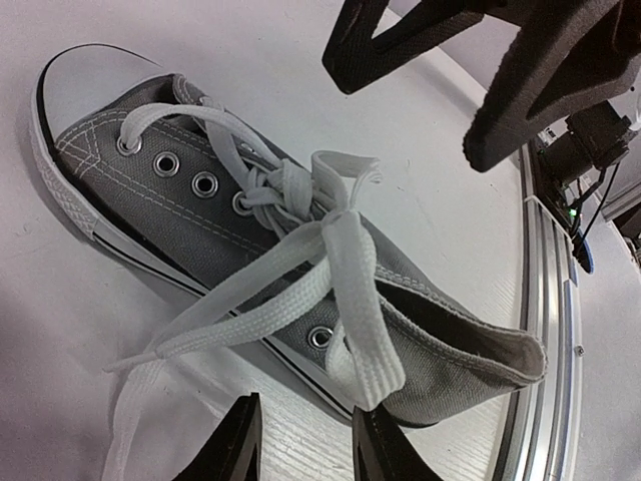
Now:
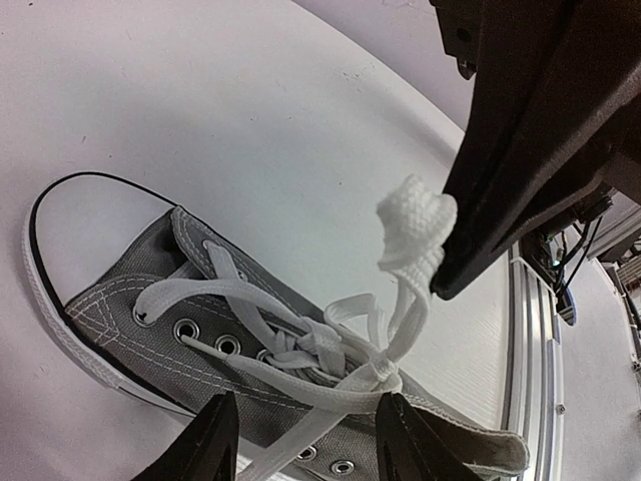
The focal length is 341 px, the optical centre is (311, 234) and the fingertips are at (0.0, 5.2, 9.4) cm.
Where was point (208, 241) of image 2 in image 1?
[204, 96]
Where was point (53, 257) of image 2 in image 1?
[54, 99]
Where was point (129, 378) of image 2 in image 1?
[103, 216]
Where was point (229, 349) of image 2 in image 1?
[207, 187]
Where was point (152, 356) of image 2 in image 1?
[127, 182]
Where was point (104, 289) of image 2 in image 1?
[95, 119]
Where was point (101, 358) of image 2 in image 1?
[79, 193]
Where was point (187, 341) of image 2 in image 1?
[166, 173]
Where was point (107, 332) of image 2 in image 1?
[89, 159]
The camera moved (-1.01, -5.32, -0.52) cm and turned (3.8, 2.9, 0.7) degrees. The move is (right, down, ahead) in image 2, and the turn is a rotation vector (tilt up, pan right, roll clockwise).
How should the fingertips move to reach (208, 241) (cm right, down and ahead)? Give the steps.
Same point in image 1: (204, 96)
Lens distortion: too large to triangulate
Depth by eye ≈ 14.2 cm
Right of the camera = (x - centre x) * depth / focal length = (208 - 311) * 14.2 / 341 = -4.3 cm
Down from the camera = (y - centre y) * depth / focal length = (241 - 234) * 14.2 / 341 = 0.3 cm
Offset = (right, down, depth) - fingertips = (-4.3, 0.3, 14.2) - (0.0, 5.2, 9.4) = (-4.3, -4.9, 4.8) cm
Between the fingers? no
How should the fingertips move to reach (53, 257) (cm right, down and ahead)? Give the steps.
Same point in image 1: (54, 99)
Lens distortion: too large to triangulate
Depth by eye ≈ 10.3 cm
Right of the camera ≈ -9.7 cm
Down from the camera ≈ 0.9 cm
Offset = (right, down, depth) - fingertips = (-9.7, 0.9, 10.3) - (0.0, 5.2, 9.4) = (-9.7, -4.3, 0.9) cm
Between the fingers? no
